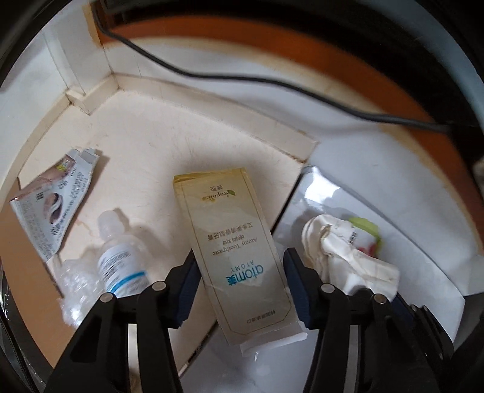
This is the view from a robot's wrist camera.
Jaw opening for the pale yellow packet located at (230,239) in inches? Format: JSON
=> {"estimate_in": 1.9}
